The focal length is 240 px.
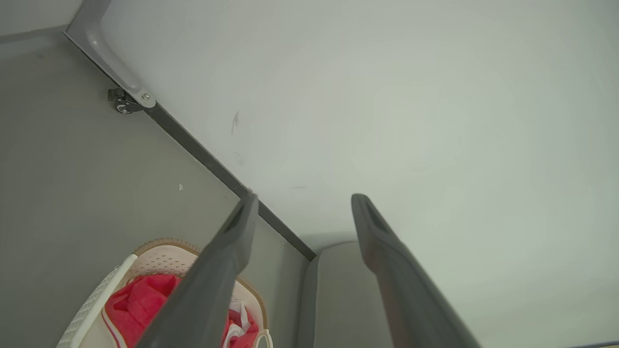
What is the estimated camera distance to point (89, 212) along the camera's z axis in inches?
16.08

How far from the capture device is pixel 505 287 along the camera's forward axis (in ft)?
2.990

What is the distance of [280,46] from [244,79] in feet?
0.356

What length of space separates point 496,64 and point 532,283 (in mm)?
919

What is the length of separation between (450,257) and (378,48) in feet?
2.485

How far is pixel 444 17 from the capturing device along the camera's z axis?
0.420 meters

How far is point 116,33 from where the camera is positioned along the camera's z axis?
47.7 cm

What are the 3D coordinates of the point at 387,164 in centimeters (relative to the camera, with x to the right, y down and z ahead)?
(20.7, -1.0, 62.7)

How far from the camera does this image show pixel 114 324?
330mm

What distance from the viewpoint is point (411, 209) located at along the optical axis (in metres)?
0.711

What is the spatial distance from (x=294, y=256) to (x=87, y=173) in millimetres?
648

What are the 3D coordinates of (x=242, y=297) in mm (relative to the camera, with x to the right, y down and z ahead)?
(-132, 254, 463)

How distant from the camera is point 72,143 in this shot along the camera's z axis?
16.88 inches

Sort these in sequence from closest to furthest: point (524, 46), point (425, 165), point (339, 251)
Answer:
point (524, 46)
point (425, 165)
point (339, 251)

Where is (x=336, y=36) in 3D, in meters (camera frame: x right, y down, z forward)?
(0.053, -0.257, 0.458)

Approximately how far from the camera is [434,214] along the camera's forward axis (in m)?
0.715

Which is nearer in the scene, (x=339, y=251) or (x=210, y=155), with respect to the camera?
(x=210, y=155)

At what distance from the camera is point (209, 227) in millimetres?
612

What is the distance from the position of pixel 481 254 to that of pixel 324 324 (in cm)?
59.4

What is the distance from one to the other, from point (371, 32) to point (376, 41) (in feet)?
0.064

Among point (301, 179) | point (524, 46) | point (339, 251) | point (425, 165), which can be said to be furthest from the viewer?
point (339, 251)

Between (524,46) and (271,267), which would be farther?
(271,267)

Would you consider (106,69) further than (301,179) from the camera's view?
No
